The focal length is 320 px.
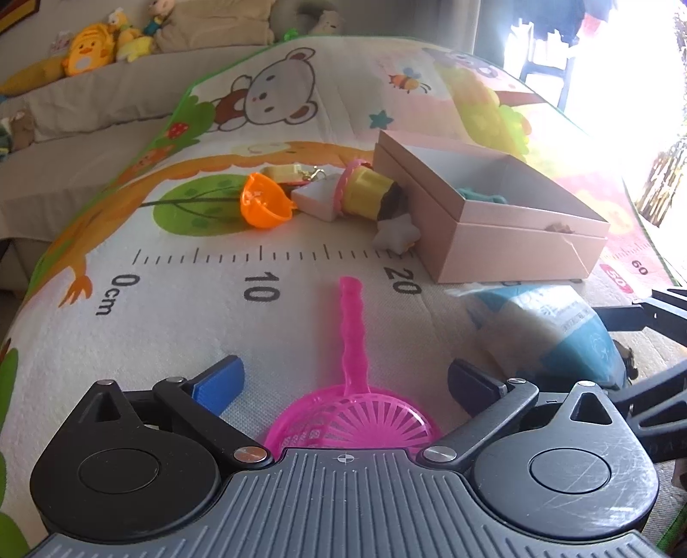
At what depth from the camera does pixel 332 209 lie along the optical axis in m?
0.277

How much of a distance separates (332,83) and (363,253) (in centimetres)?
50.4

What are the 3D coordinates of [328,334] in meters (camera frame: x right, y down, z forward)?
(-0.009, 0.029, 0.183)

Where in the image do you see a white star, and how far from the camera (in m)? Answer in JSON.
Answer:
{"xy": [396, 236], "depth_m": 0.248}

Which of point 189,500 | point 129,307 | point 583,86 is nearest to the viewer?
point 189,500

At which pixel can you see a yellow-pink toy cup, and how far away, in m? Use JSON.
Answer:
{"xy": [365, 189], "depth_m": 0.261}

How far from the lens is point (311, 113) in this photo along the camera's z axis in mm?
587

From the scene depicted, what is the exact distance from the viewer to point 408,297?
218 mm

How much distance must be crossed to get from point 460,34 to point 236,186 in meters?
0.881

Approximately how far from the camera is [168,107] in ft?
3.160

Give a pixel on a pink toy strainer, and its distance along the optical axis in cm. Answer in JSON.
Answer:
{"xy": [350, 412], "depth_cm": 10.6}

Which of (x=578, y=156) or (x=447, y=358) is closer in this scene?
(x=447, y=358)

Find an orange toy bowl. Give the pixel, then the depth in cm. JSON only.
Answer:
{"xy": [262, 201], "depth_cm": 26.5}

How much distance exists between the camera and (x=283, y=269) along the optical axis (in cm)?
22.5

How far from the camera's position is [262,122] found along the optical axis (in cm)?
60.7

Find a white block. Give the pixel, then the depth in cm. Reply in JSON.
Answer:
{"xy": [313, 199], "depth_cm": 28.3}

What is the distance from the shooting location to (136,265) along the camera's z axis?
20.5 cm

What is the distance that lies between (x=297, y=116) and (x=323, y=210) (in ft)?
1.392

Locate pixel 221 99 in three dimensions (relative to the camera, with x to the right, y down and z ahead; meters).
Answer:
(-0.293, -0.438, 0.635)

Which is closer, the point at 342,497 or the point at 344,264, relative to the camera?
the point at 342,497

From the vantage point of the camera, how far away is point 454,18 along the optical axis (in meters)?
0.676

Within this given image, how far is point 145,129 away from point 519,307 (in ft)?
3.644
